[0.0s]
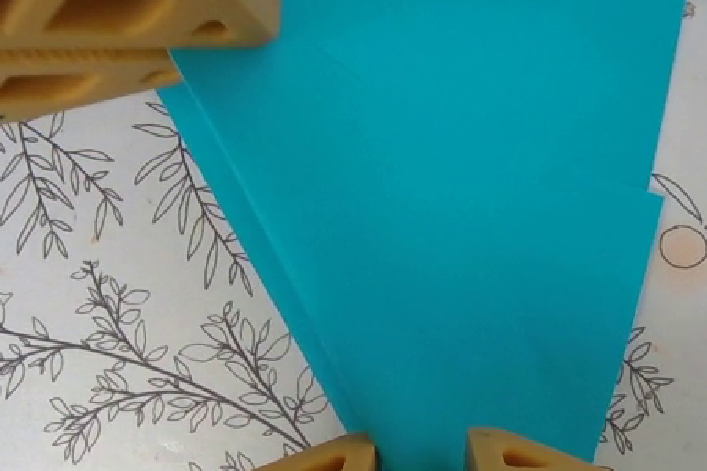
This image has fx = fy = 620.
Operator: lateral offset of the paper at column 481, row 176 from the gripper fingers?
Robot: 1.0 cm right
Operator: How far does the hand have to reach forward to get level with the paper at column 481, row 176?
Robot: 3.3 cm
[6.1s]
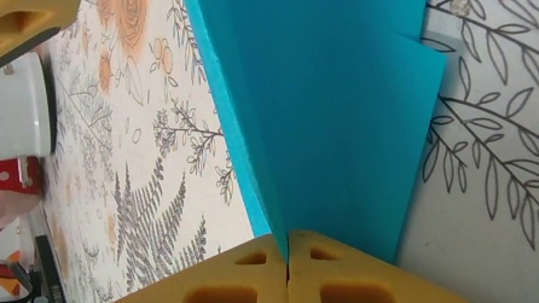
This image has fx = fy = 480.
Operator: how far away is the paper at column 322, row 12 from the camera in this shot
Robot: 8.0 cm
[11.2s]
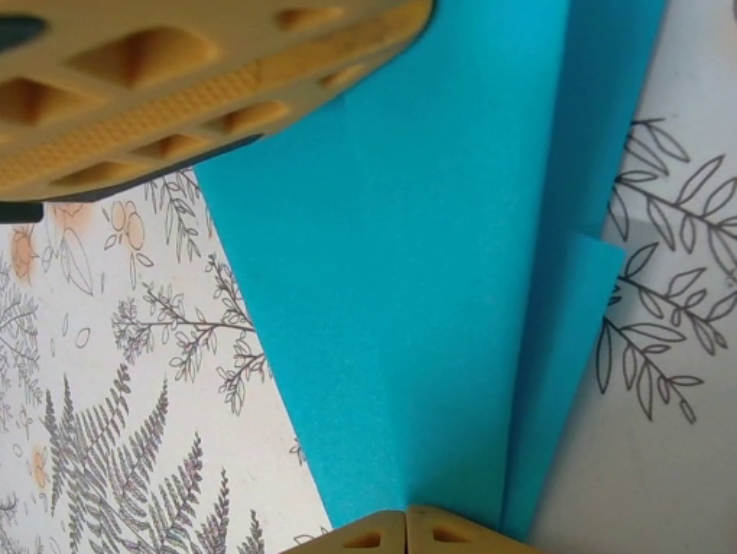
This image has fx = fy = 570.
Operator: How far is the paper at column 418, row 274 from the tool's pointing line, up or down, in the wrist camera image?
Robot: 4.3 cm up
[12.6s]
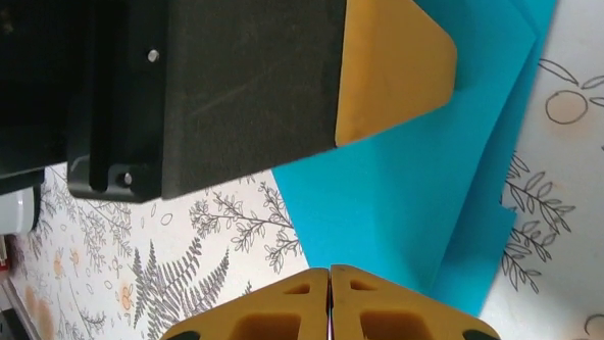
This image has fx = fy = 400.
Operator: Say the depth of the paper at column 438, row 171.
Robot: 11.3 cm
